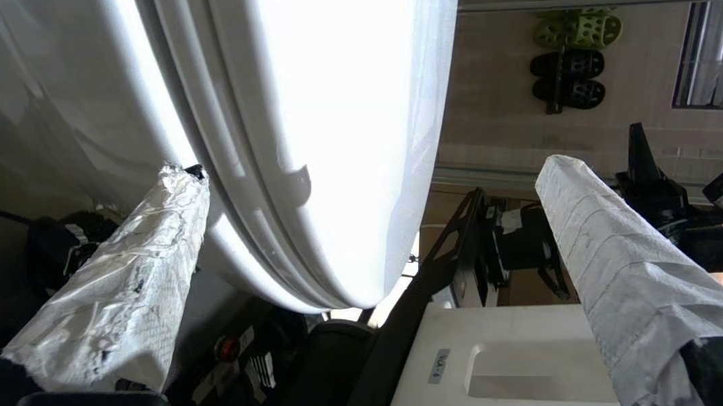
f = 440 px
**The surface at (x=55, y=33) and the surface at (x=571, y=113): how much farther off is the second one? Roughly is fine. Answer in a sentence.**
The depth offset of the surface at (x=571, y=113) relative to the surface at (x=55, y=33) is 5 ft.

